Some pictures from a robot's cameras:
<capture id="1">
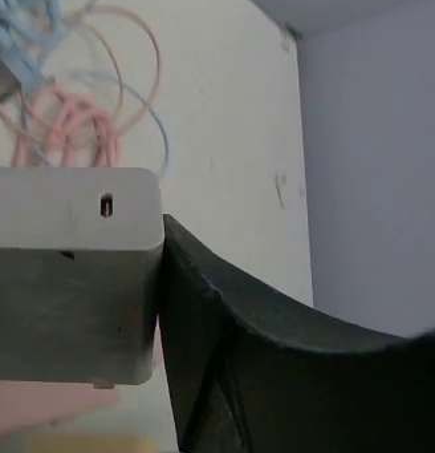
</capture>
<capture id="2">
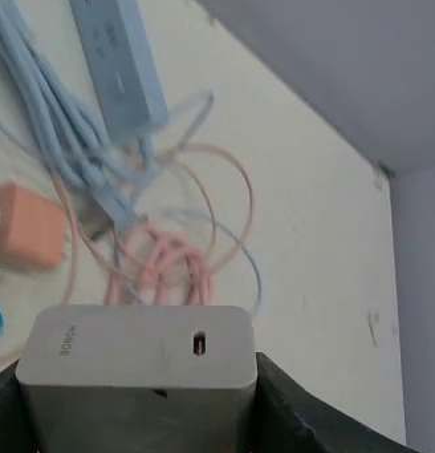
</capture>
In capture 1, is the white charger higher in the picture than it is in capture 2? yes
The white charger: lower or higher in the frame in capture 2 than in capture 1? lower
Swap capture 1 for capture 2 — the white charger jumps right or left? right
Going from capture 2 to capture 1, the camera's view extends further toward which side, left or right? right
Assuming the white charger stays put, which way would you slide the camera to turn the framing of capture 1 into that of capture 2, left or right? left
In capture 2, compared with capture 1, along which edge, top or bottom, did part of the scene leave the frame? bottom
